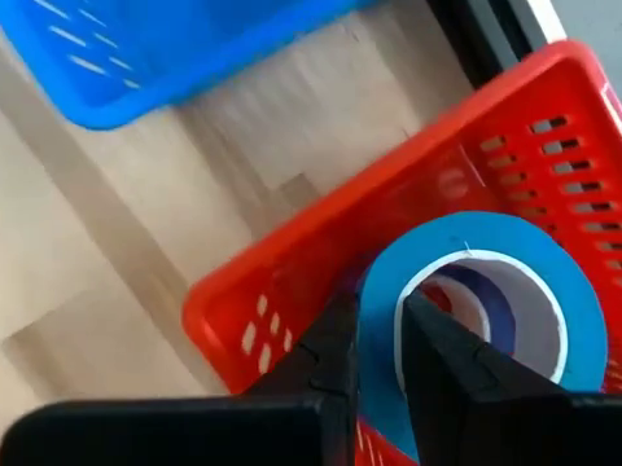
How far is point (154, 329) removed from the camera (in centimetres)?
14.4

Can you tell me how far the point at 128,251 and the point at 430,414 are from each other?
0.109 metres

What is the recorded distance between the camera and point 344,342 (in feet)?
0.244

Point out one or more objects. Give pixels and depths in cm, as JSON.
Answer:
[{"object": "blue tape roll", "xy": [489, 304], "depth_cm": 11.1}]

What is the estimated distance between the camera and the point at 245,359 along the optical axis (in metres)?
0.099

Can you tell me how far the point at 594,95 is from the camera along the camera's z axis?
88 millimetres

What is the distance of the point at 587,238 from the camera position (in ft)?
0.378

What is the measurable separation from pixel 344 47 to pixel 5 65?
0.344 ft

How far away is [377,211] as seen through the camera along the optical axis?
0.141 meters

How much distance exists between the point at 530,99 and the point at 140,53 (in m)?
0.116

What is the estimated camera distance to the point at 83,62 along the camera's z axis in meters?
0.095

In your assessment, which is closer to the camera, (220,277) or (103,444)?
(103,444)

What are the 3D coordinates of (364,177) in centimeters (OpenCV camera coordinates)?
(1.2, -1.2, 8.9)

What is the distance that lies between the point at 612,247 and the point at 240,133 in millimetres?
117

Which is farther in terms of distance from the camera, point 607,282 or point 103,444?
point 607,282

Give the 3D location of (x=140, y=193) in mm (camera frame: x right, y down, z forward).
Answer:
(-55, -13, 140)

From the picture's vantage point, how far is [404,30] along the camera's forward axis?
143 mm

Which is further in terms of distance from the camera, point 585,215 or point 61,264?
point 61,264
